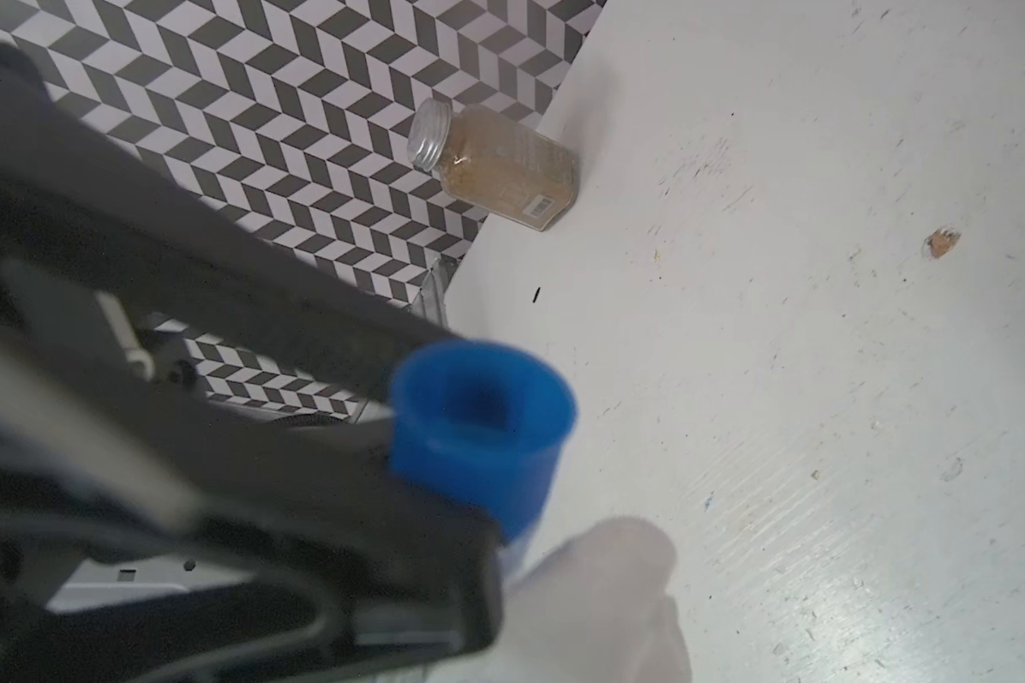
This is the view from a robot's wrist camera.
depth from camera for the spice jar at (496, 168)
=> Roughly 15.2 inches
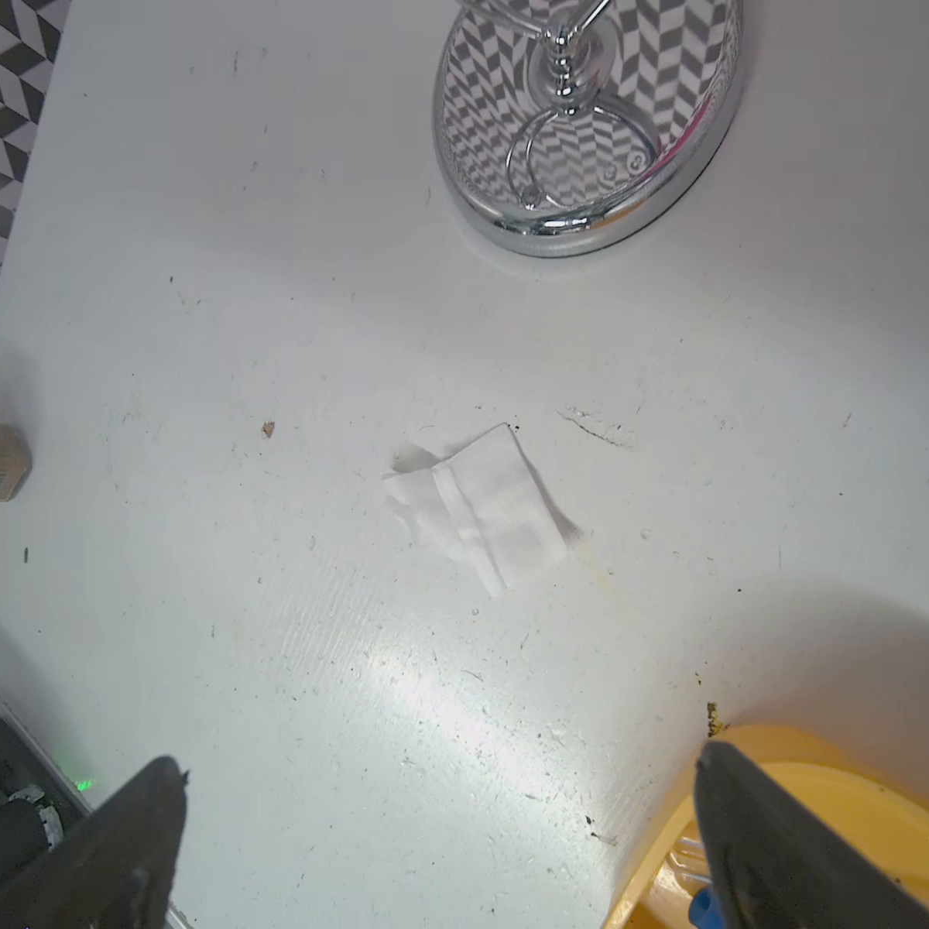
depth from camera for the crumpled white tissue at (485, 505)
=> Roughly 10.9 inches
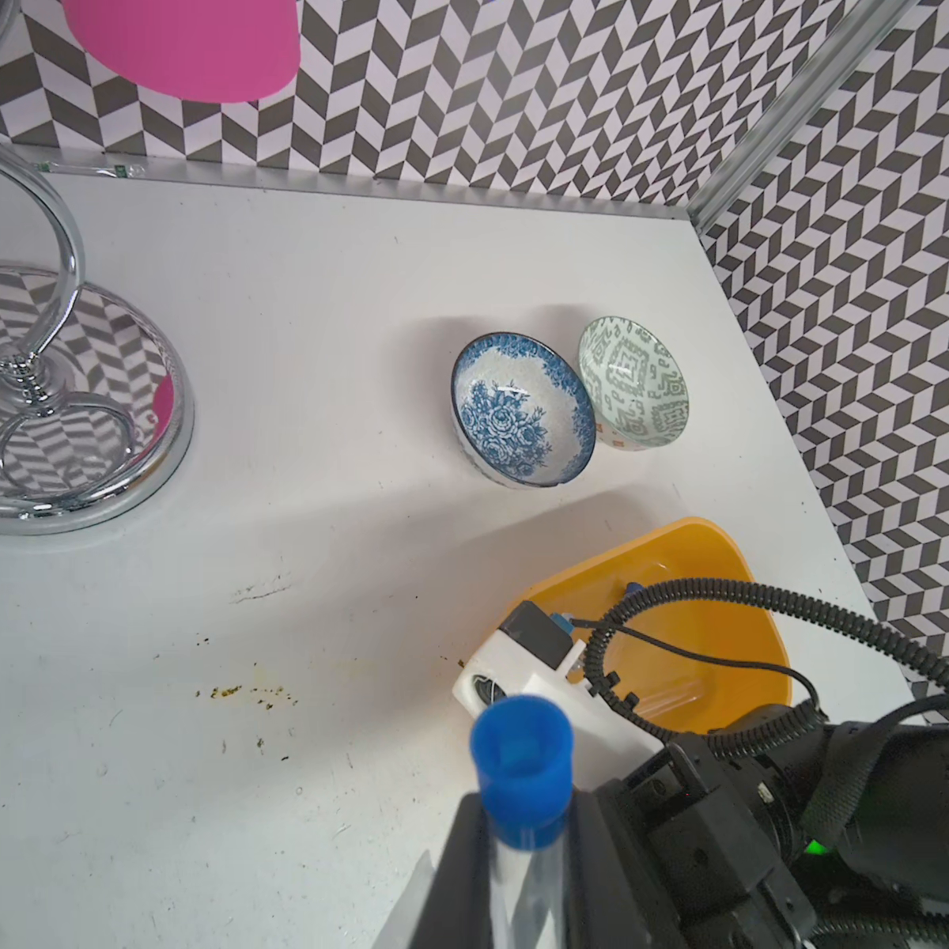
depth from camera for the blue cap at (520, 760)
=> Roughly 3.2 inches
